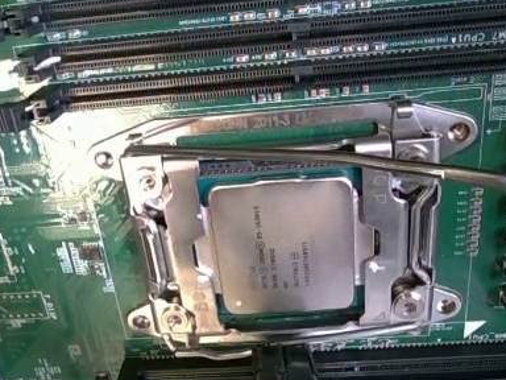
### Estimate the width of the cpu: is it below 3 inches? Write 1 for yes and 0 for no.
1

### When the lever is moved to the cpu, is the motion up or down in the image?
down

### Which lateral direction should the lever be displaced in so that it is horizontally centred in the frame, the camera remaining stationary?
left

